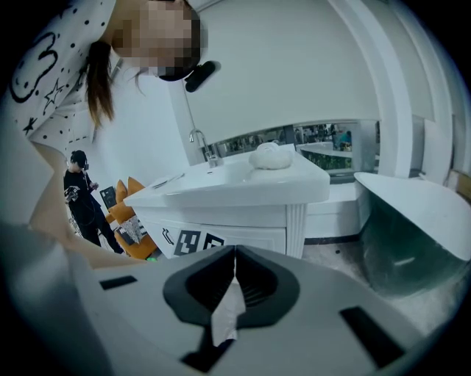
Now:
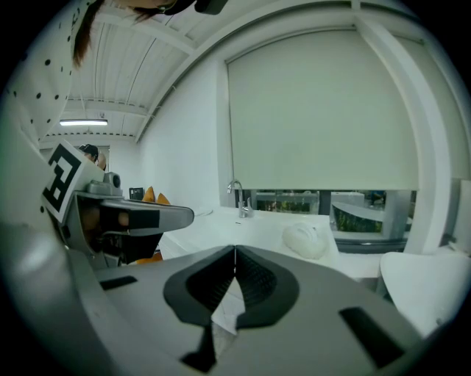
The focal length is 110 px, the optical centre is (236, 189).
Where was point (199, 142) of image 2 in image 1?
[154, 111]
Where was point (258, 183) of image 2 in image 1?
[221, 133]
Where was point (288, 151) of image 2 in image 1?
[245, 96]
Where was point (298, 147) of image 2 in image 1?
[253, 90]
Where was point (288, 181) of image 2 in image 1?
[250, 124]
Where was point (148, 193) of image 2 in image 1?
[118, 188]
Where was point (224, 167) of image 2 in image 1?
[185, 127]
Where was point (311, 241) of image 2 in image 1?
[276, 153]
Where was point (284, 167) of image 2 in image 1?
[243, 111]
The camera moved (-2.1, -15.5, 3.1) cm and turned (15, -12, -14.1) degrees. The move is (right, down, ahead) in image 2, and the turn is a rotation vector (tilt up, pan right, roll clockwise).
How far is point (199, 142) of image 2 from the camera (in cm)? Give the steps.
Match in image 1: (154, 111)
Lens distortion: too large to triangulate
Depth by eye ≈ 97.8 cm
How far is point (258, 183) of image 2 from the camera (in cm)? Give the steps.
Match in image 1: (221, 133)
Lens distortion: too large to triangulate
Depth by eye ≈ 86.0 cm
